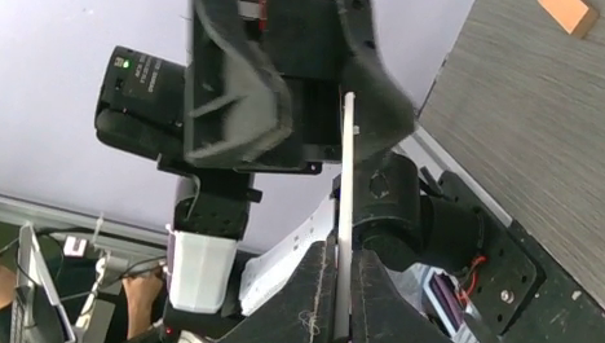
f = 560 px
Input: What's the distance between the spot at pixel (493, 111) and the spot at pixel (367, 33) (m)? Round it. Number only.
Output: 0.30
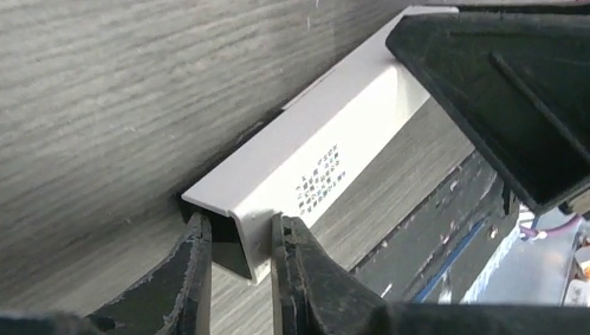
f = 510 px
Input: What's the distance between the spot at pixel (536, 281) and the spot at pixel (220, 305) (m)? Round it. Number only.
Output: 0.51
